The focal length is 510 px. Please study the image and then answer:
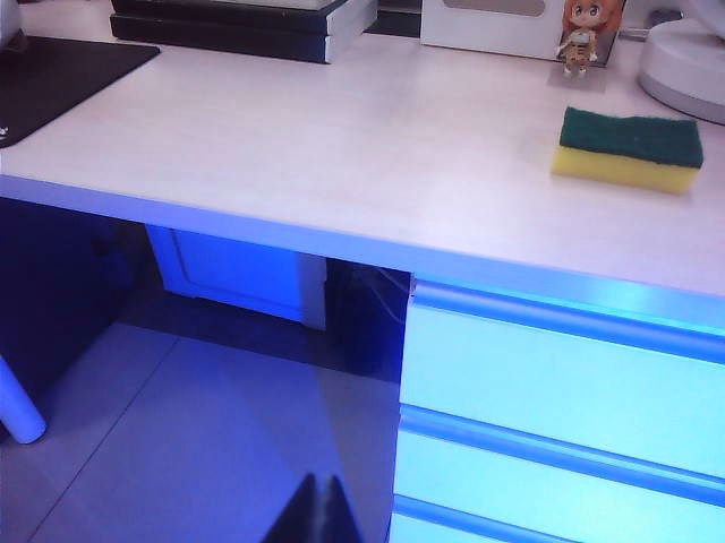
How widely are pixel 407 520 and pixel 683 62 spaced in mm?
561

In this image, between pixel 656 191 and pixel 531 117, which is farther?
pixel 531 117

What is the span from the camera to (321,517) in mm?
79

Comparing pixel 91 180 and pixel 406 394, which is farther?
pixel 406 394

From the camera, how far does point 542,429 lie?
0.431 meters

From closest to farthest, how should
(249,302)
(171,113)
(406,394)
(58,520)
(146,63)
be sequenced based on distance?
(406,394)
(171,113)
(146,63)
(58,520)
(249,302)

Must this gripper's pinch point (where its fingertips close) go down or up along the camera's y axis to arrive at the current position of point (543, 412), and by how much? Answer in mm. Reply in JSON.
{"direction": "down", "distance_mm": 75}

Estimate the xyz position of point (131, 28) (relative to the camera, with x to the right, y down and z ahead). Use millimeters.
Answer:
(-301, -306, 647)

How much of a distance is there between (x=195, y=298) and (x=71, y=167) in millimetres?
977

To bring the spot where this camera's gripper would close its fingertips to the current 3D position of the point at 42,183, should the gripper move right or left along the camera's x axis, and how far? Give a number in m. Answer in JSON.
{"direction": "left", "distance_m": 0.245}

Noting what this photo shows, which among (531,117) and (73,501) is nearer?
(531,117)

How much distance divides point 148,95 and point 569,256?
0.435 m

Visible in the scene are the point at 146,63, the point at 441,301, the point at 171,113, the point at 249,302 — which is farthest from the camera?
the point at 249,302

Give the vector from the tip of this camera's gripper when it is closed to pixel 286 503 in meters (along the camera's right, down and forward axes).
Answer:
(-0.151, 0.391, 0.863)

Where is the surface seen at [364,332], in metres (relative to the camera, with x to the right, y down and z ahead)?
(-0.020, 0.147, 1.275)

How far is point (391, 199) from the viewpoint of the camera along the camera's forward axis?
0.385m

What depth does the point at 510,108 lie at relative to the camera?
1.690ft

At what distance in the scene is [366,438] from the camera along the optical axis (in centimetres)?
106.0

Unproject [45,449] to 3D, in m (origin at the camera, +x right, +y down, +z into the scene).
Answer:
(-0.654, 0.355, 1.033)

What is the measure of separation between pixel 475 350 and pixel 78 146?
14.64 inches

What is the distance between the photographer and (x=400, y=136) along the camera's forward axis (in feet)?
1.526

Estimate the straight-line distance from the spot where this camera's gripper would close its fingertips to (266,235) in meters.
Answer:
0.288

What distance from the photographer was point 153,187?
39.4 cm

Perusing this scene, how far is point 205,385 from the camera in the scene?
1.151 meters

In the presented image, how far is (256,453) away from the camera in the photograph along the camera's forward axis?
3.386 ft

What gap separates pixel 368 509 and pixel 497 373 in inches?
26.18

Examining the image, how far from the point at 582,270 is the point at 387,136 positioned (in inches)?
8.66
